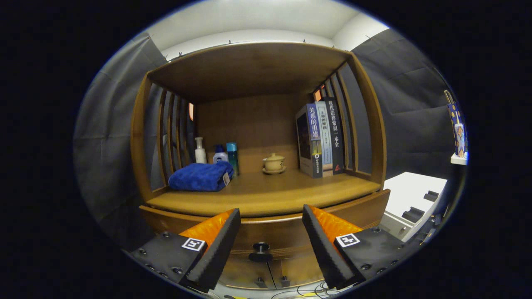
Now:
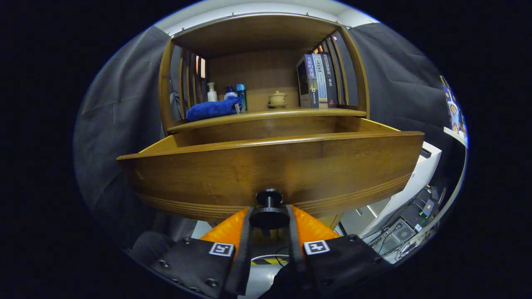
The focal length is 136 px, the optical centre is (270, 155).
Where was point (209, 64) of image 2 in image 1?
[197, 111]
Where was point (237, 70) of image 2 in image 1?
[228, 122]
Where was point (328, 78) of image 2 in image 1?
[334, 137]
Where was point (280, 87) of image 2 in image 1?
[277, 145]
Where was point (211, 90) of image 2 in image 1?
[199, 147]
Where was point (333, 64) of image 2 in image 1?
[339, 113]
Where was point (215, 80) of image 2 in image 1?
[204, 134]
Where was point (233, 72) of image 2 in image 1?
[223, 124]
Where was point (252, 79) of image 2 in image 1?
[244, 134]
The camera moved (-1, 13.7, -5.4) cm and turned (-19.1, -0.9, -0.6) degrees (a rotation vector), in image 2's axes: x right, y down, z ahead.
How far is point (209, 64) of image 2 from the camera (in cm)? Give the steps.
Same point in image 1: (197, 111)
Lens distortion: too large to triangulate
Depth ≈ 49.4 cm
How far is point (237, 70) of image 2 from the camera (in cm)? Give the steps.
Same point in image 1: (228, 122)
Lens distortion: too large to triangulate
Depth ≈ 52.5 cm
